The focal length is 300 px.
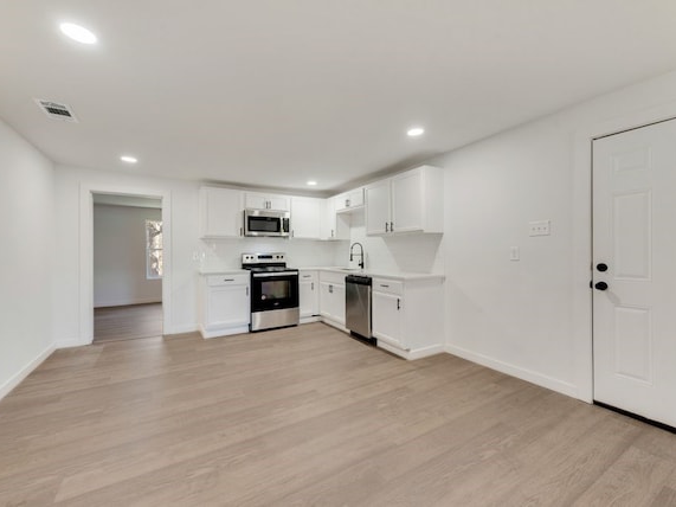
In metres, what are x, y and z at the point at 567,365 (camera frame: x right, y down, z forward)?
(1.90, 0.92, 2.42)

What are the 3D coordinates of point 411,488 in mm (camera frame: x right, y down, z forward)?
(378, 1201, 1528)

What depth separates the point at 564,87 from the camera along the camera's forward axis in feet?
6.84

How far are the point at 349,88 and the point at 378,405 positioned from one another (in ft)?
7.81

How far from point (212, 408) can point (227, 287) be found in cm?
233

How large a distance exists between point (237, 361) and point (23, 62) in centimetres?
291

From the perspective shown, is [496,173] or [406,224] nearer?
[496,173]

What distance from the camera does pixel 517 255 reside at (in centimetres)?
276

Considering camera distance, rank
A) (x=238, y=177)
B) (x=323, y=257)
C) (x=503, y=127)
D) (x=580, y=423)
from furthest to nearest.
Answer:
1. (x=323, y=257)
2. (x=238, y=177)
3. (x=503, y=127)
4. (x=580, y=423)

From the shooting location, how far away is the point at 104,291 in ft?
23.4

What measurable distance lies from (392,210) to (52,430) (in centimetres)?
364

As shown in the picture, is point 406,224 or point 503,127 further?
point 406,224

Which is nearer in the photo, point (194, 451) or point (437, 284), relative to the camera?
point (194, 451)

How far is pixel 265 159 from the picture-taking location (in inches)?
146

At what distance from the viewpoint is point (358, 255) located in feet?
17.3

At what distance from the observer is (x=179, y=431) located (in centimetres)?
210

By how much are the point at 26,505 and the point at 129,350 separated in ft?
8.76

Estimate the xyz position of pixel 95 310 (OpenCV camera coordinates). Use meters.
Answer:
(-5.17, 1.23, 6.66)

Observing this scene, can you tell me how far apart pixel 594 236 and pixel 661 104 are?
3.07 feet

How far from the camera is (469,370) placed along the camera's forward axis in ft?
9.83

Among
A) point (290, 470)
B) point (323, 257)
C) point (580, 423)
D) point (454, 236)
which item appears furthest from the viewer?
point (323, 257)

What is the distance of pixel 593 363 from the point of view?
89.4 inches

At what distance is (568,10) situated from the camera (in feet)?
4.63
